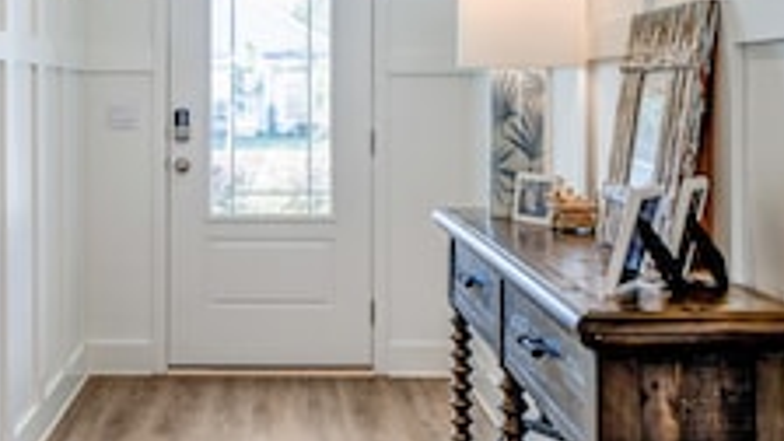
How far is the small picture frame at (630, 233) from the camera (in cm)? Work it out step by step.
Opposite edges: (640, 186), (621, 292)
Actual size ≈ 16.7 cm
Size in pixels = √((640 − 621)² + (292 − 186)²) = 108 px
Focal length ≈ 1160 px
Distance from the camera = focal length × actual size / size in pixels = 1160 × 16.7 / 108 = 179.4 cm
